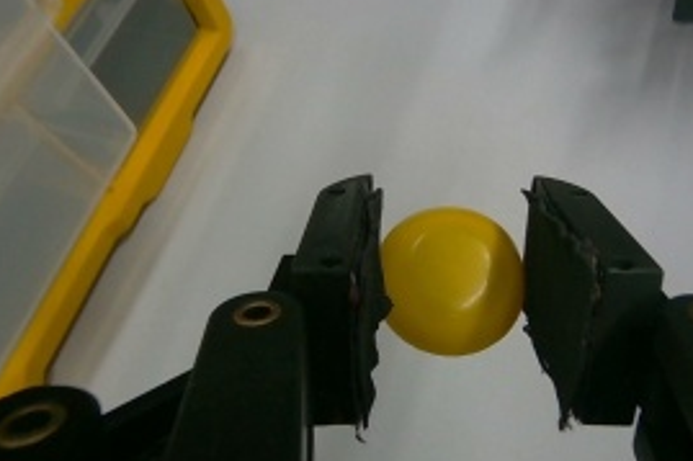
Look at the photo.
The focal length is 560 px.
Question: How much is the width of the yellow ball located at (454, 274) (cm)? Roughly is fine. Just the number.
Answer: 2

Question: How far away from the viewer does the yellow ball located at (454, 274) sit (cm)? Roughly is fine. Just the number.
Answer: 9

